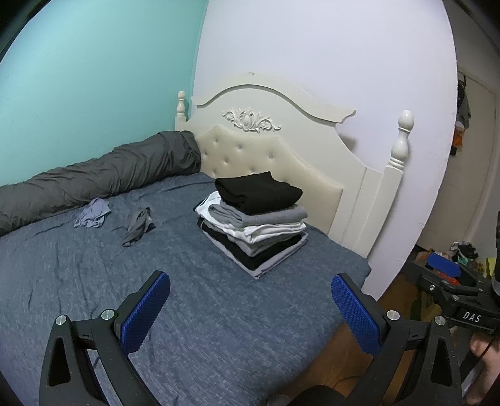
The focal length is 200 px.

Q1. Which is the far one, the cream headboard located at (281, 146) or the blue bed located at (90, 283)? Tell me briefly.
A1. It would be the cream headboard.

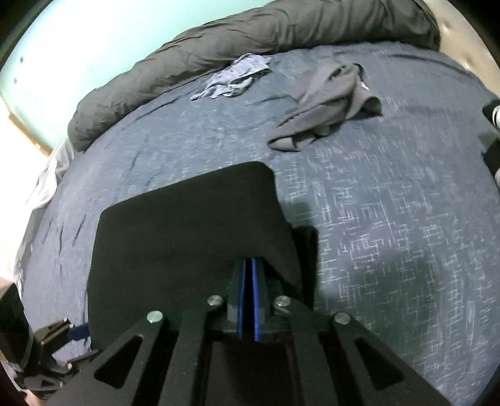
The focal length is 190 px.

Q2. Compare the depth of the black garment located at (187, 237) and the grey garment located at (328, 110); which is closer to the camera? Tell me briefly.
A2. The black garment is closer to the camera.

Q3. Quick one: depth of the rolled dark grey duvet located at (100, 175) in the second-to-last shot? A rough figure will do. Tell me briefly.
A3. It's about 858 millimetres away.

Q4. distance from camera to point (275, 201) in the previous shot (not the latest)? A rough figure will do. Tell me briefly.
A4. Maybe 560 millimetres.

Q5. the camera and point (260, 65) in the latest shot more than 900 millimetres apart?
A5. No

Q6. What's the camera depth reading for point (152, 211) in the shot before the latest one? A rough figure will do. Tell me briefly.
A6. Maybe 851 millimetres.

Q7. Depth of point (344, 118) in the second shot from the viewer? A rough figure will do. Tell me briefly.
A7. Depth: 212 millimetres.

